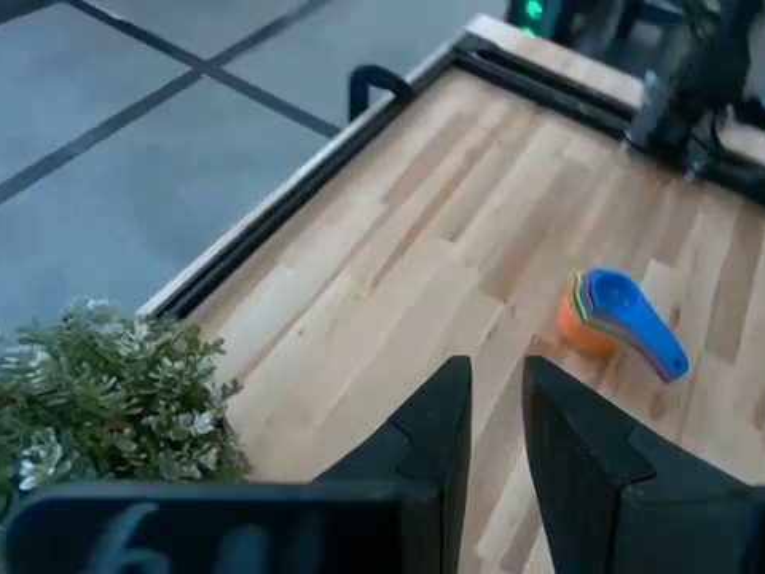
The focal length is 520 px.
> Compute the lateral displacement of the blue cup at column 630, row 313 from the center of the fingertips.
right by 166 millimetres
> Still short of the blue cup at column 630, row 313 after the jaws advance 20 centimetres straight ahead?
yes
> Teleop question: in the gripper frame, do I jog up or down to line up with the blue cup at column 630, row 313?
down
